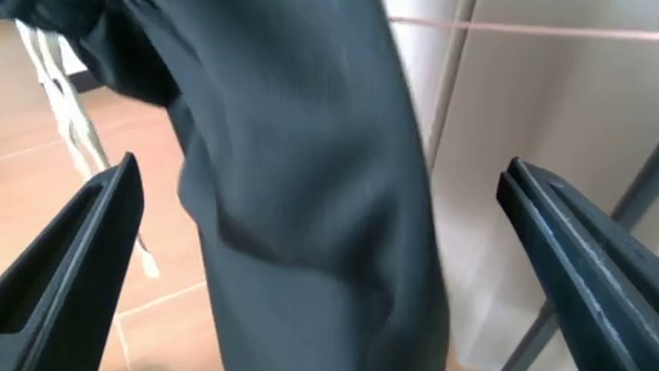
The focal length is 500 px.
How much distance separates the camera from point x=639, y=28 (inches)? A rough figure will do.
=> Somewhere near 25 inches.
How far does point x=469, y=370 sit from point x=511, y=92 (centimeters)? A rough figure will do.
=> Around 78 centimeters.
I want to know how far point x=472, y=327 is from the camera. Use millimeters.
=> Around 1207 millimeters.
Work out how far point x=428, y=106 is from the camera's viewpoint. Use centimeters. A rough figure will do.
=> Around 102 centimeters.
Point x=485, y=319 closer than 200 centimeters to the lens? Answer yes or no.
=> yes
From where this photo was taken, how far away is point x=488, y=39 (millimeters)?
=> It's roughly 837 millimeters from the lens.
